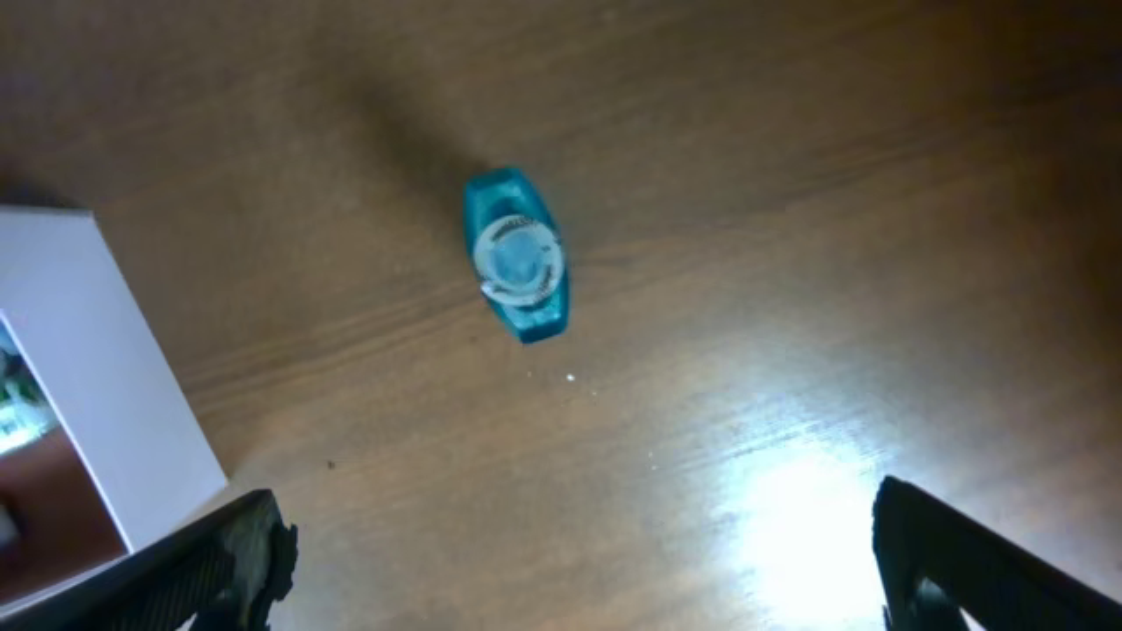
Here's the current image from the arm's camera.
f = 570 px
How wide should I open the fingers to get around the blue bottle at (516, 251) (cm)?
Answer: 3.1 cm
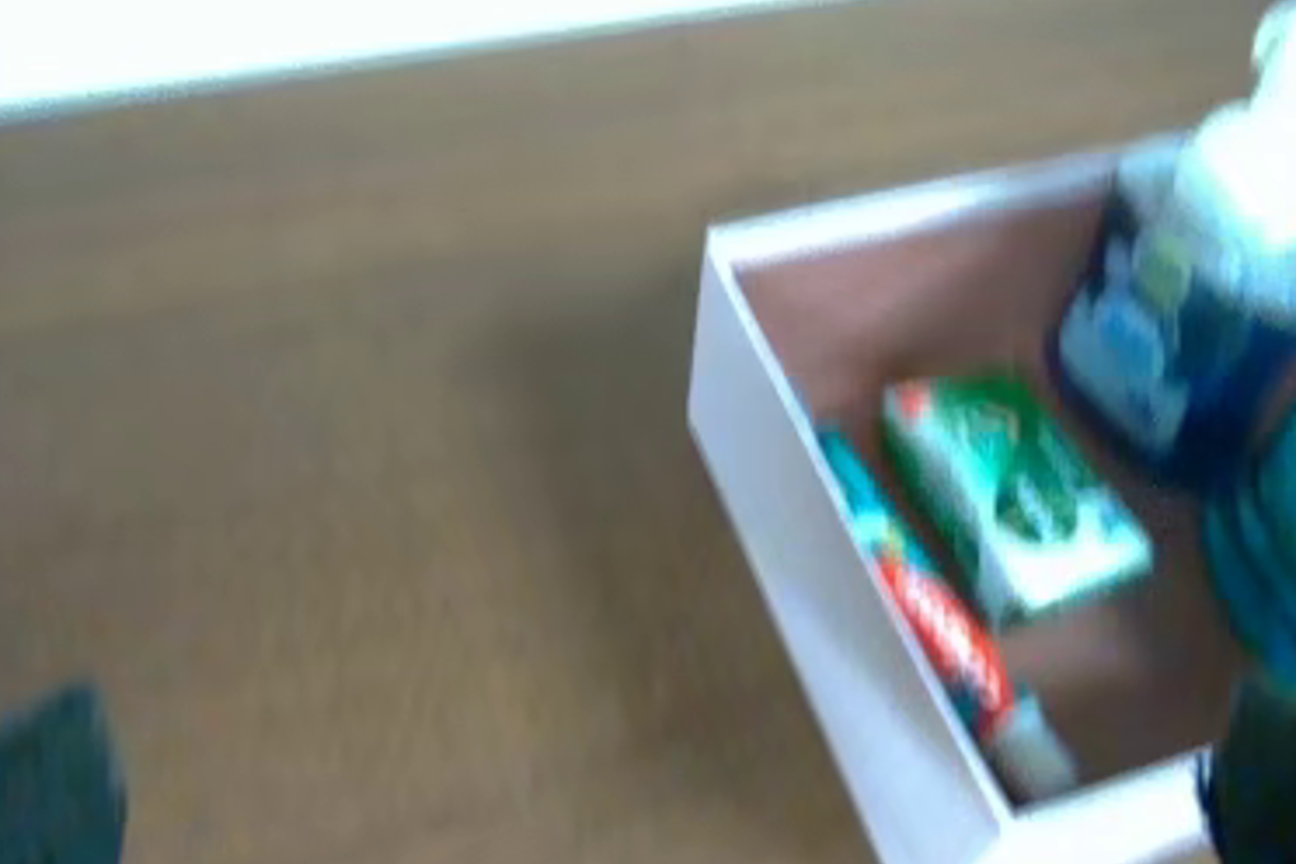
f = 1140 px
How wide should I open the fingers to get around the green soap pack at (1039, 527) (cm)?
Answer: 5.3 cm
